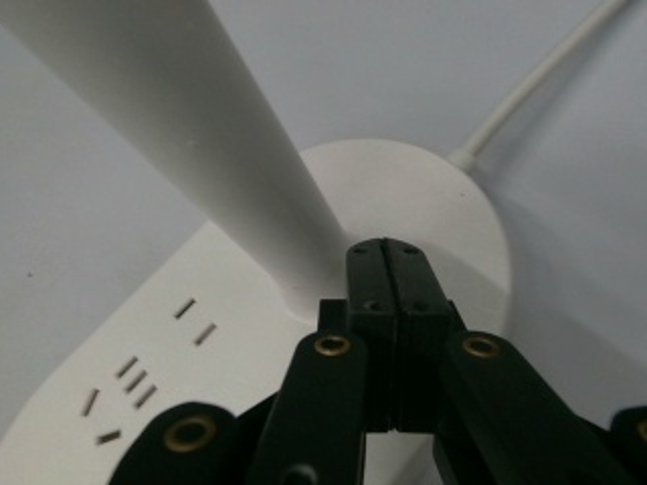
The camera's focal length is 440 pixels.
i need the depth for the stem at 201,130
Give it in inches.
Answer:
2.6 in
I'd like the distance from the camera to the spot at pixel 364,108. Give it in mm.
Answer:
193 mm
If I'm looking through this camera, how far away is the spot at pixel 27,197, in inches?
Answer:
9.9 in
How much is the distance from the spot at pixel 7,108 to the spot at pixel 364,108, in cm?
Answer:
26.6 cm
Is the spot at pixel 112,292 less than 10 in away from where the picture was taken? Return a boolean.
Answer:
true
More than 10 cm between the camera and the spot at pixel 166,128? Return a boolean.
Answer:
false
